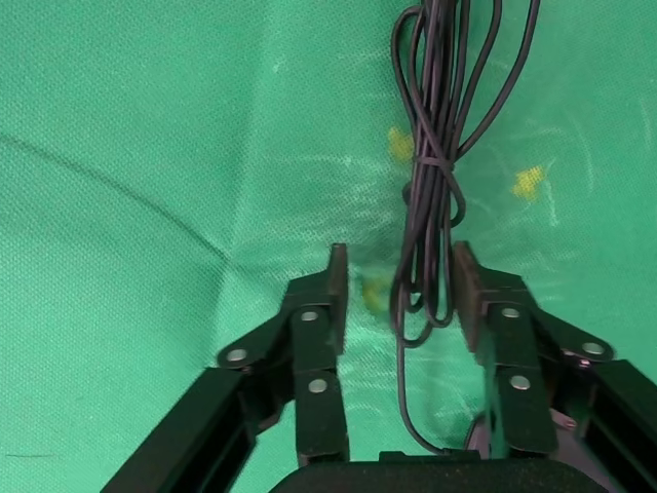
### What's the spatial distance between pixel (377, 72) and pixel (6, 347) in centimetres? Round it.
16

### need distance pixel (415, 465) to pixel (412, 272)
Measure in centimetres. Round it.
10

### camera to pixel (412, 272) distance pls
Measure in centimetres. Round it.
17

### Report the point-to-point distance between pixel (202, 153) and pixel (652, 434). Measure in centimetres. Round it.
15

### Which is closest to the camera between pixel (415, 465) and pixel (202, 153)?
pixel (415, 465)

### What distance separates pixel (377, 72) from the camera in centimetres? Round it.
16

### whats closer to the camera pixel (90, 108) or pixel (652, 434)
pixel (652, 434)

